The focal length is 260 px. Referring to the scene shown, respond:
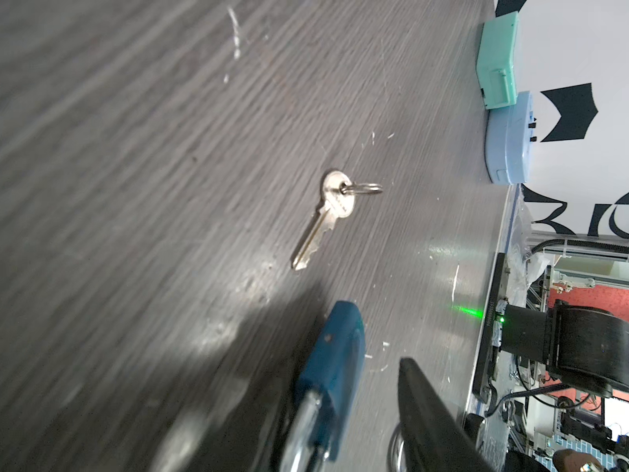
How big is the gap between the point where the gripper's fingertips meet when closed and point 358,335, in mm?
15

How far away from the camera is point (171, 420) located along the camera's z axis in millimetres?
75

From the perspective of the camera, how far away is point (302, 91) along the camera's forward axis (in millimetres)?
94

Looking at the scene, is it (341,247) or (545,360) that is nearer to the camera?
(341,247)

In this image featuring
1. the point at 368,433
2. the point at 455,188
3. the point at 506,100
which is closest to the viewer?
the point at 368,433

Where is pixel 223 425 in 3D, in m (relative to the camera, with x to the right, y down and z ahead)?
(-0.026, 0.053, 0.086)

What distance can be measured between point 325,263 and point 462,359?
0.260 m

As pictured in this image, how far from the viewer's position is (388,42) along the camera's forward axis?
12.9cm

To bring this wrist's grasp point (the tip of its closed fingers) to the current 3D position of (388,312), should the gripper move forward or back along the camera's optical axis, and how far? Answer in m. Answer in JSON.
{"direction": "forward", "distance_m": 0.058}

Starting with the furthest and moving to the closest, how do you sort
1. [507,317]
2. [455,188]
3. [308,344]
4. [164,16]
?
1. [507,317]
2. [455,188]
3. [308,344]
4. [164,16]

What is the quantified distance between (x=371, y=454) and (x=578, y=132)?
1.777ft

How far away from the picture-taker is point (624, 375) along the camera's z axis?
0.246m

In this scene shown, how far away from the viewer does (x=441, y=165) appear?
0.195 meters

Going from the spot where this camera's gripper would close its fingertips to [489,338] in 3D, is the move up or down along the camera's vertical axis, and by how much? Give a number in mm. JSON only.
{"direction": "down", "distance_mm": 83}

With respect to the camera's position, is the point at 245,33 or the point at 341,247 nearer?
the point at 245,33

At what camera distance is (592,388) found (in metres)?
0.262

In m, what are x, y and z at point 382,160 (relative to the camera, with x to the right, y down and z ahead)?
(0.037, -0.038, 0.135)

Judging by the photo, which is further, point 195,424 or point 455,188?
point 455,188

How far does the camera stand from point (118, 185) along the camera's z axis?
0.063 m

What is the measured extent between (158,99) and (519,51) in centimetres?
36.4

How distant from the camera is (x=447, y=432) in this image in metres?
0.060

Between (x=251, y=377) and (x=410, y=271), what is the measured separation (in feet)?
0.385

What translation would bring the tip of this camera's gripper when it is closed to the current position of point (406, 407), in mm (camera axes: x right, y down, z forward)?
(18, 2, -14)

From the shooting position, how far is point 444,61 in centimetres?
18.3

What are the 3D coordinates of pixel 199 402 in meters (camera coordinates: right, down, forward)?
(-0.031, 0.043, 0.080)

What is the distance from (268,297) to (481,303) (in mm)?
341

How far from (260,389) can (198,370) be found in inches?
0.95
